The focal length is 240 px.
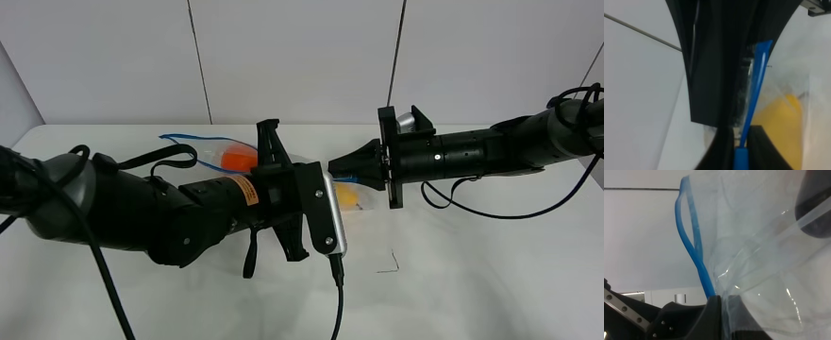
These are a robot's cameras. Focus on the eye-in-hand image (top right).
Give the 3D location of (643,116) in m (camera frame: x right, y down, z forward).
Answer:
(-0.164, 0.069, 0.547)

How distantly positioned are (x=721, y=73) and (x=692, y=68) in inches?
0.75

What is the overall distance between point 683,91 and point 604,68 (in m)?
0.176

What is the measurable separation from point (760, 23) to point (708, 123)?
0.048m

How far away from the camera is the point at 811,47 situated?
0.295 meters

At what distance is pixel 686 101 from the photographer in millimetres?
546

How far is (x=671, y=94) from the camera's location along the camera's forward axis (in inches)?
23.40

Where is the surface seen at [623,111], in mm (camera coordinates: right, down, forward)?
(-198, 56, 522)

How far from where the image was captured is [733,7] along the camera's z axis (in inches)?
3.40

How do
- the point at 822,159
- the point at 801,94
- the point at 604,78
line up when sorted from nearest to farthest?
the point at 822,159
the point at 801,94
the point at 604,78

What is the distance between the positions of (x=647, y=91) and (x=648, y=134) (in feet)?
0.317

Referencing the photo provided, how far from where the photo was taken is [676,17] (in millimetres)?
105

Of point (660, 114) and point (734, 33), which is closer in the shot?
point (734, 33)

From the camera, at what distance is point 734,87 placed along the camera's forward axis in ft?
0.319

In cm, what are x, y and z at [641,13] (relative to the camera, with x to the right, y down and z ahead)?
(-18.1, -17.2, 56.7)

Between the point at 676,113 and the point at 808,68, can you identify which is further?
the point at 676,113

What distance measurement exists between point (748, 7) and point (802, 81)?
0.227 metres

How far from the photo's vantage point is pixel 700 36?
0.105 meters

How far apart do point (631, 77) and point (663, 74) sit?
7.5cm

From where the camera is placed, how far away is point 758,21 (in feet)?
0.307

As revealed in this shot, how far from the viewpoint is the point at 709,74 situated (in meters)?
0.102

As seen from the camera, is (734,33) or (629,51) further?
(629,51)

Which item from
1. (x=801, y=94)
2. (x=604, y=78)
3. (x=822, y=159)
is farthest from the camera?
(x=604, y=78)
